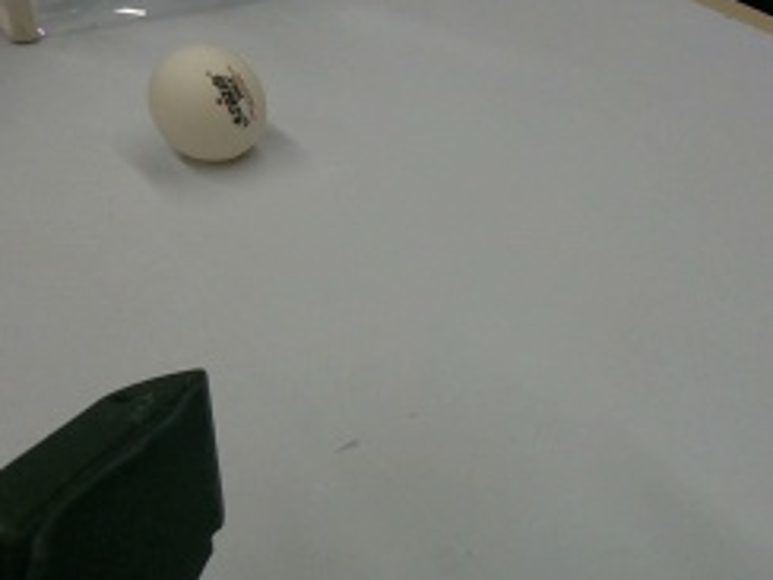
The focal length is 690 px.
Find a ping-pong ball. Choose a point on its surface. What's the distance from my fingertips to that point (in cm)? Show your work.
Where the fingertips would meet: pixel (547, 403), depth ≈ 11.2 cm
Ping-pong ball: pixel (207, 93), depth ≈ 23.0 cm
Forward = object depth − fingertip depth = 23.0 − 11.2 = 11.8 cm
Right of the fingertips ≈ -10.5 cm
Down from the fingertips ≈ -9.6 cm
Total distance = √(forward² + right² + down²) = √(11.8² + (-10.5)² + (-9.6)²) = 18.5 cm
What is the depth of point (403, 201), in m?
0.25
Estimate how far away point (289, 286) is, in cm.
21.5
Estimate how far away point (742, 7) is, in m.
0.50
